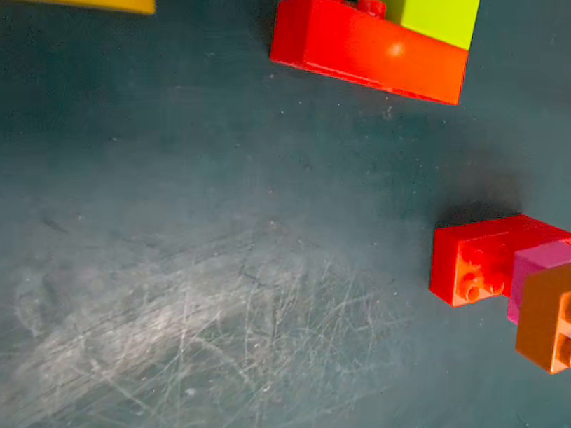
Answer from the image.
What's the z-distance of the spot at pixel column 492, row 111 from the camera?
(a) 216 mm (b) 119 mm
Answer:
a
What's the distance from my viewpoint to the spot at pixel column 544, row 424?
(a) 485 mm (b) 304 mm
Answer:
b
Could you estimate how far the spot at pixel column 204, row 268 is from the camera?
(a) 186 mm (b) 321 mm (c) 555 mm (d) 108 mm
Answer:
a
In this picture, how far from the camera is the spot at pixel column 130, row 305?
(a) 180 mm (b) 357 mm
Answer:
a
Is the spot at pixel column 448, row 136 more remote from the camera than the spot at pixel column 555, row 321?
(a) No (b) Yes
Answer:
b
Give an estimate of the distance between the spot at pixel column 204, row 268 and the spot at pixel column 492, row 111.
(a) 148 mm (b) 231 mm (c) 61 mm (d) 95 mm
Answer:
a
Need depth of the spot at pixel column 341, row 409 from the camera.
(a) 228 mm (b) 815 mm (c) 533 mm (d) 348 mm
Answer:
a
